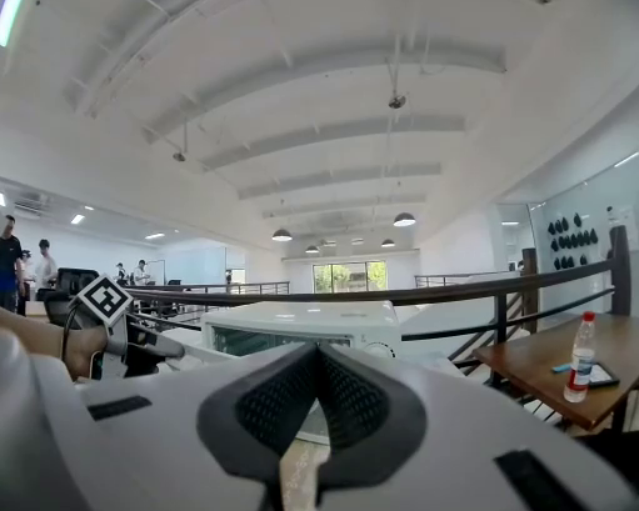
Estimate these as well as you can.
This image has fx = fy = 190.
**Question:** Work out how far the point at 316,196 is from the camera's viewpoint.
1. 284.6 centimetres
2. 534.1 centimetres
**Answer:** 2

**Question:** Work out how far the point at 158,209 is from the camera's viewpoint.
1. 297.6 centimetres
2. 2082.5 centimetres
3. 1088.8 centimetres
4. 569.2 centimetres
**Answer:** 1

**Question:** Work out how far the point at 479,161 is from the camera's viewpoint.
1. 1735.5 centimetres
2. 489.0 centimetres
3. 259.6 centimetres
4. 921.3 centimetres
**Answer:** 3

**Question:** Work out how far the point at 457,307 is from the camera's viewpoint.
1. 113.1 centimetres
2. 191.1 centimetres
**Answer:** 2

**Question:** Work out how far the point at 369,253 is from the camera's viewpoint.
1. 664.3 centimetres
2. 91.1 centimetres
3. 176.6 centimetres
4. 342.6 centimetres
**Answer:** 1

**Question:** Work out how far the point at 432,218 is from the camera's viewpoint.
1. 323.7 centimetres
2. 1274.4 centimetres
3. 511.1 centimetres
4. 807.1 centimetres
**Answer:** 3

